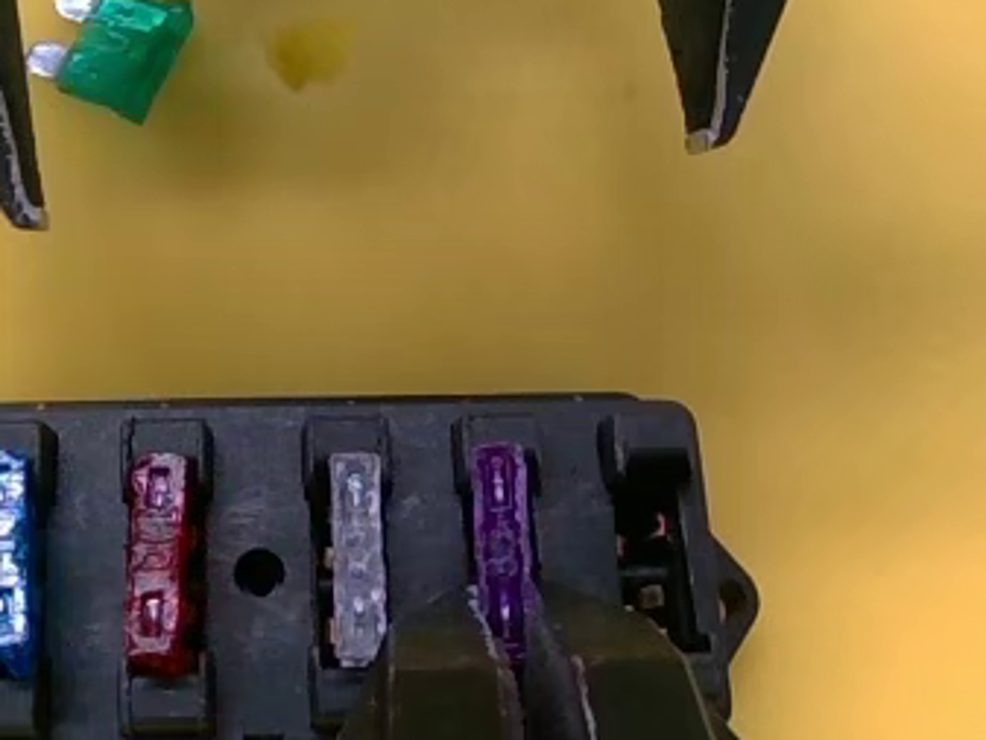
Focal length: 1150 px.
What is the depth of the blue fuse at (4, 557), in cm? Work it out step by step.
Physical span ~ 2.0 cm
Opposite edges: (4, 451), (4, 671)
Span in the image = 671 - 451 = 220 px
Distance from the camera = focal length * physical span / span in the image = 1150 * 2.0 / 220 = 10.5 cm
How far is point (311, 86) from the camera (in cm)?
15.6
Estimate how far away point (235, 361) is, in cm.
14.3
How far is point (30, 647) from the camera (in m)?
0.101
